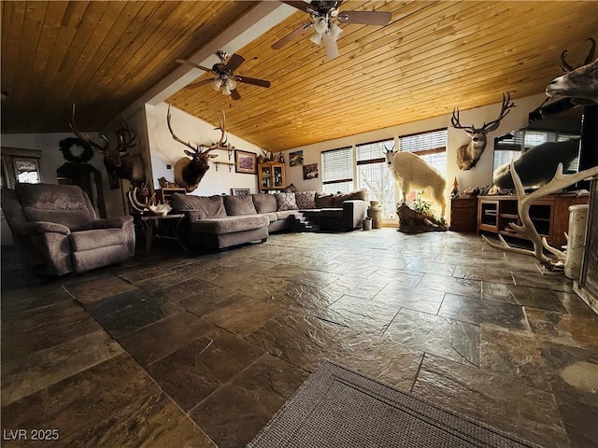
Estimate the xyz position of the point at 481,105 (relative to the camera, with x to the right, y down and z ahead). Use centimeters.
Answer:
(337, -218, 431)

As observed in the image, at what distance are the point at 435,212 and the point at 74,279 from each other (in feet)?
19.0

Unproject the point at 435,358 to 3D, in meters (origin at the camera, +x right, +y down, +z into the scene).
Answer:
(0.63, 0.62, 1.07)

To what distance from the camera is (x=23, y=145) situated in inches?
212

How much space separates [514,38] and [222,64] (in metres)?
3.69

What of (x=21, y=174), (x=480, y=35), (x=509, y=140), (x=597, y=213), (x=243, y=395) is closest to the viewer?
(x=243, y=395)

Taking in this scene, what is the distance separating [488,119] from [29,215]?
6972mm

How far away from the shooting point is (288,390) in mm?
925

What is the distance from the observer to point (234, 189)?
6215mm

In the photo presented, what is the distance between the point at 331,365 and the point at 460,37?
4.04 m

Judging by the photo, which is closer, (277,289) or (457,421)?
(457,421)

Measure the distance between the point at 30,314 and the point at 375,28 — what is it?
4.48m

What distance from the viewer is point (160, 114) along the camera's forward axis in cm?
480

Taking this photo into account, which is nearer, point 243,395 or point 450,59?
point 243,395

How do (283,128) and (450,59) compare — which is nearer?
(450,59)

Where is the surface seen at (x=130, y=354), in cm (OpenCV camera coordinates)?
(-86, 67, 119)

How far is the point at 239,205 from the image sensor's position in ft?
16.3

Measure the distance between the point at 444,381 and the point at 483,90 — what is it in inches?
188

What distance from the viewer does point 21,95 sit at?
3.80 meters

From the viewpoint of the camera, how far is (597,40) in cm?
277

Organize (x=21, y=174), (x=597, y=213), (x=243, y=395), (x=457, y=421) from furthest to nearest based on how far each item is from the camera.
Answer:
1. (x=21, y=174)
2. (x=597, y=213)
3. (x=243, y=395)
4. (x=457, y=421)

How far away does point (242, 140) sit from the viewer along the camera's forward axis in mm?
6465

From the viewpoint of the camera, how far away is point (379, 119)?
16.6 ft
